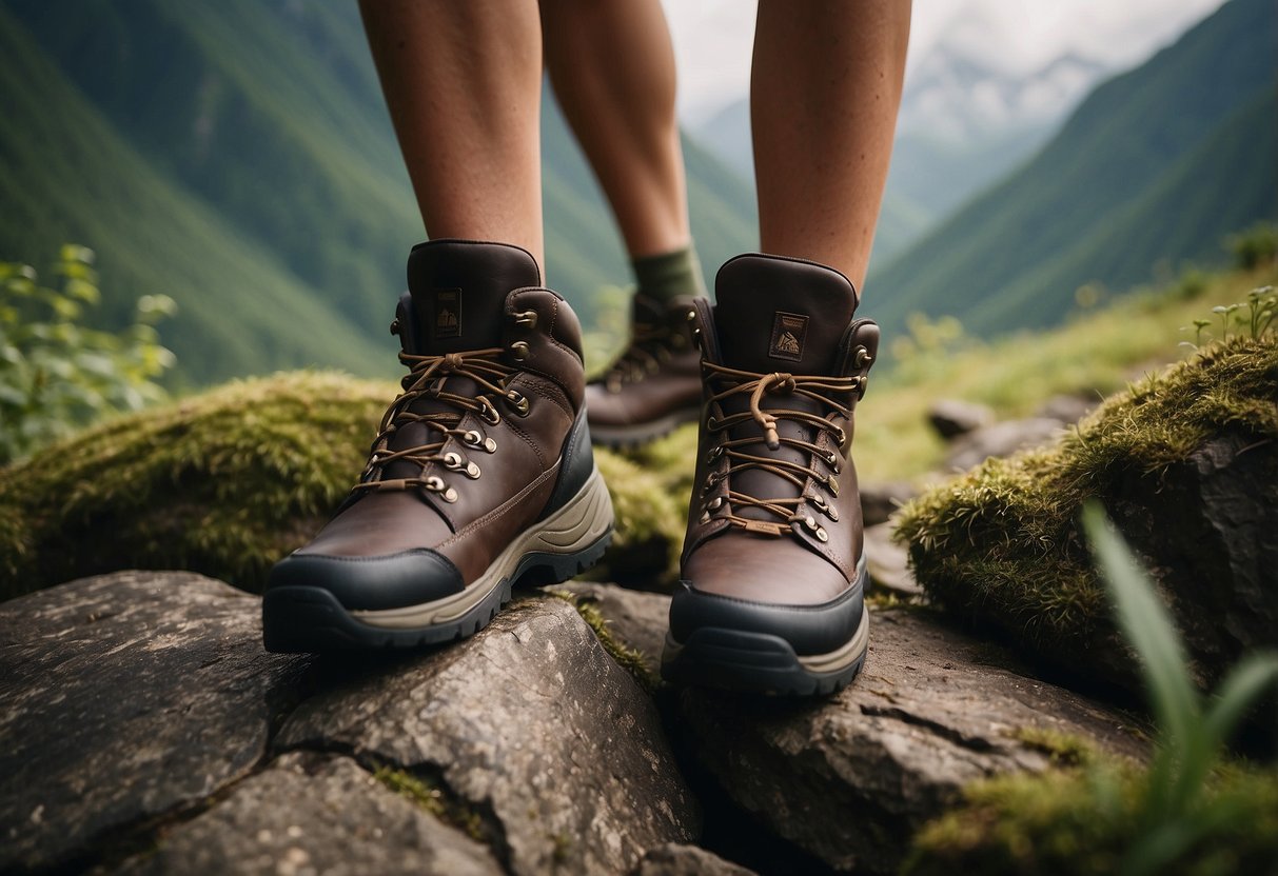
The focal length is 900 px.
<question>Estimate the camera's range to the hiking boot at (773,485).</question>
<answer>512 mm, roughly.</answer>
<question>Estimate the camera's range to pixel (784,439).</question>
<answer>520 mm, roughly.</answer>
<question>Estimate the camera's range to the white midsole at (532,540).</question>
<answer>535 mm, roughly.</answer>
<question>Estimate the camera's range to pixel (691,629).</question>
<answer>439 mm, roughly.</answer>
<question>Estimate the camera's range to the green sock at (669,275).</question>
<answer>860 mm, roughly.</answer>
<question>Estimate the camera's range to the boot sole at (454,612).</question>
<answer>456 mm, roughly.</answer>
